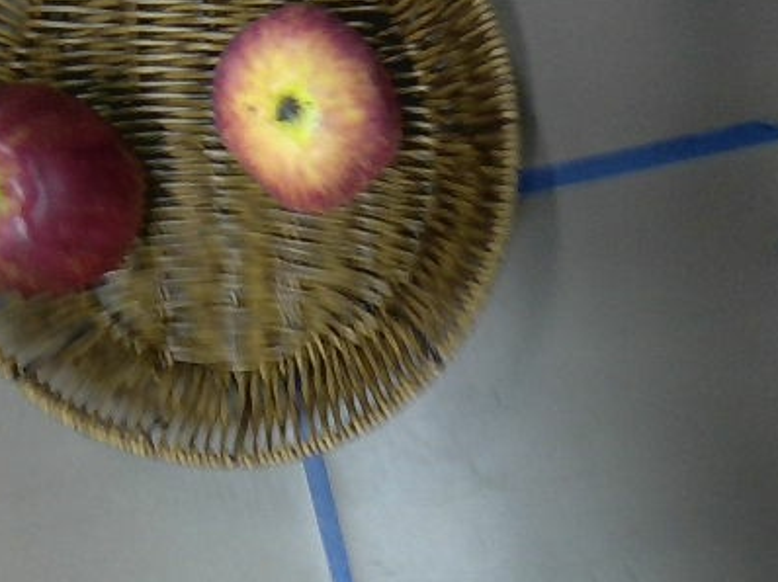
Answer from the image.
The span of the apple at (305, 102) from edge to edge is 70 mm.
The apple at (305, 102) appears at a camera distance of 325 mm.
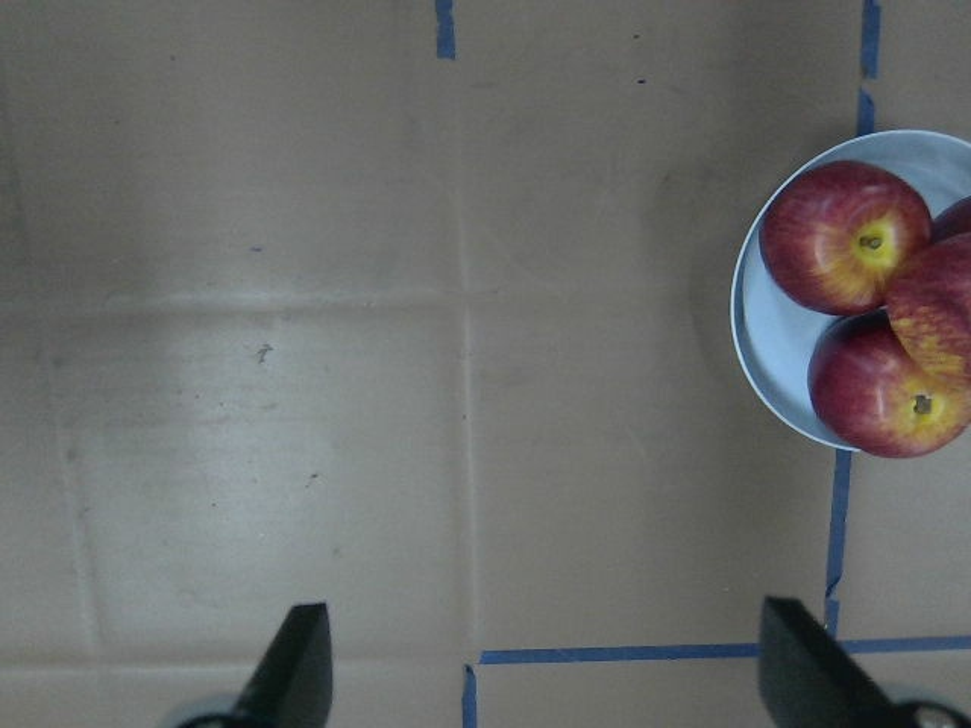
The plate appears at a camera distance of 411 mm.
